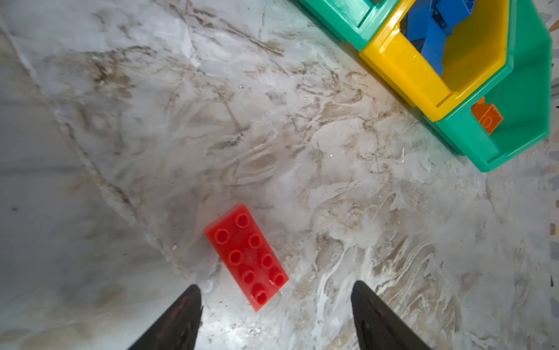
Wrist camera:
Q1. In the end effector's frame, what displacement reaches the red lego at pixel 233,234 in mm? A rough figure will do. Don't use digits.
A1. Left by twenty-eight millimetres; up by zero millimetres; forward by forty millimetres

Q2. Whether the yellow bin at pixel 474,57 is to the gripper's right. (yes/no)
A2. Yes

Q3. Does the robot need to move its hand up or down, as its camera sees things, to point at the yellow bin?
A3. Up

